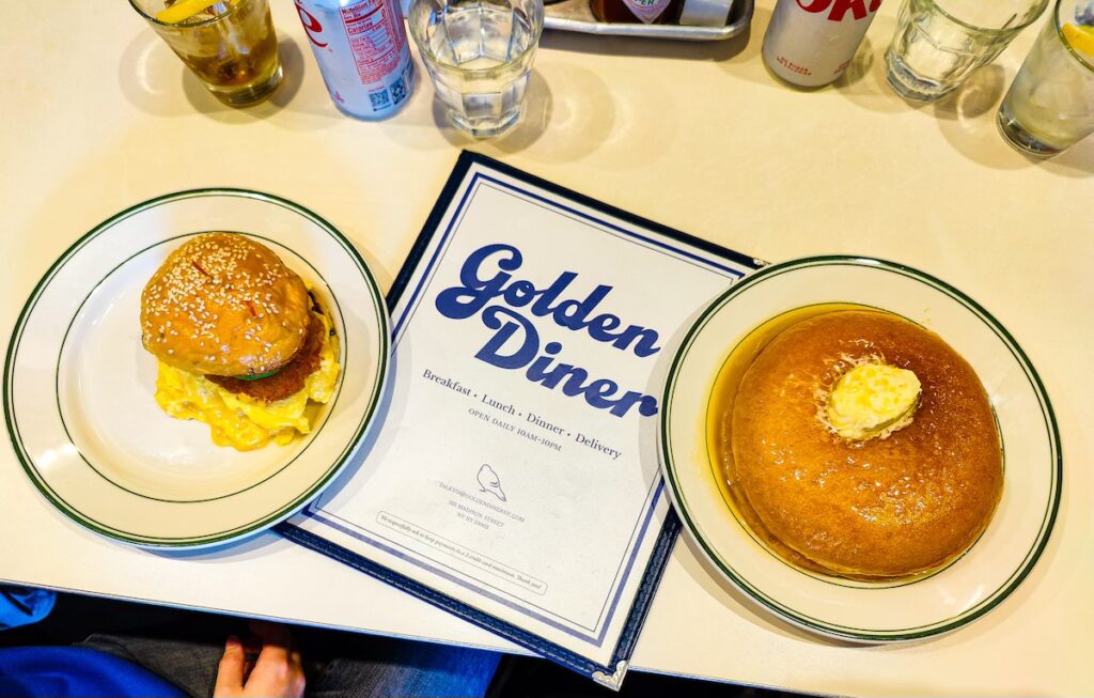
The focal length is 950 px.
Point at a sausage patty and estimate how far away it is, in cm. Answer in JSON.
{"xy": [285, 373], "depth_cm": 63.2}
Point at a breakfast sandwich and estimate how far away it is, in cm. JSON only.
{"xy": [236, 340], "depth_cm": 59.4}
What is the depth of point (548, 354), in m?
0.666
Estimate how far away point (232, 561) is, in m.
0.613
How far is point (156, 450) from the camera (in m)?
0.638
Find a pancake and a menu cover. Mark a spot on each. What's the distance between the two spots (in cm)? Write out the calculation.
Pancake: pixel (862, 476), depth ≈ 56.8 cm
Menu cover: pixel (528, 419), depth ≈ 64.9 cm
Gap across the image ≈ 20.3 cm
Depth gap = 64.9 − 56.8 = 8.1 cm
Straight-line distance = √(gap across the image² + depth gap²) = √(20.3² + 8.1²) = 21.9 cm
